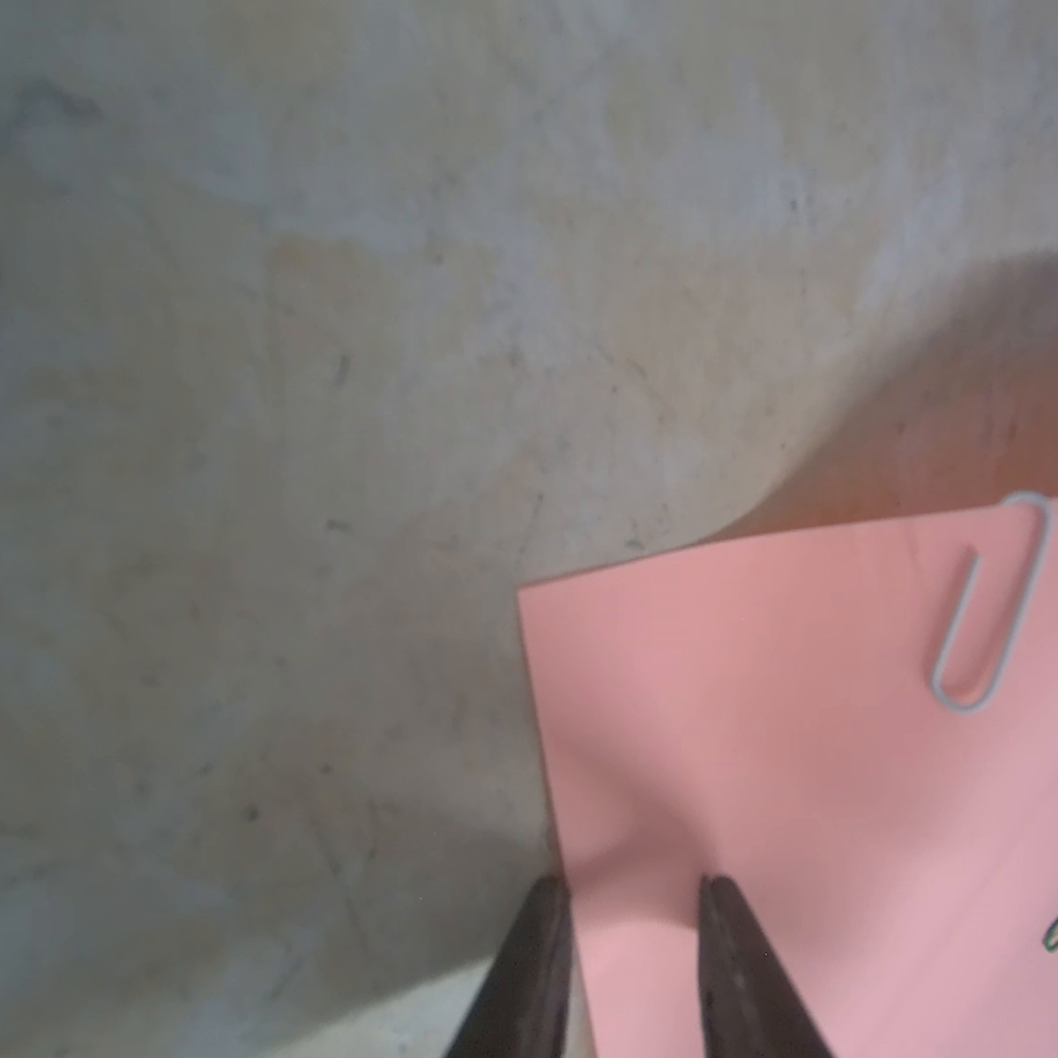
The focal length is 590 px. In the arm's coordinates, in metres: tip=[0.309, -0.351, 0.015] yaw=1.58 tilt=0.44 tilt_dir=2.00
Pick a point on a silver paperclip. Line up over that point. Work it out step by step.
Silver paperclip: pixel (986, 610)
Going straight down, the gripper lands at: (618, 895)
Offset right in the image ≈ 0.067 m
Offset up in the image ≈ 0.037 m
Image right, in the arm's axes = (cos(yaw), sin(yaw)) = (cos(1.58), sin(1.58)) = (-0.009, 1.000)
Image up, in the arm's axes = (-sin(yaw), cos(yaw)) = (-1.000, -0.009)
Move = offset right × image right + offset up × image up = 0.067 × (-0.009, 1.000) + 0.037 × (-1.000, -0.009) = (-0.038, 0.067) m
Goal = tip + move = (0.309, -0.351) + (-0.038, 0.067) = (0.271, -0.284) m
Distance to move = √((-0.038)² + 0.067²) = 0.077 m
Lined up before moving (within 0.02 m)? 0.077 ≥ 0.02, so no
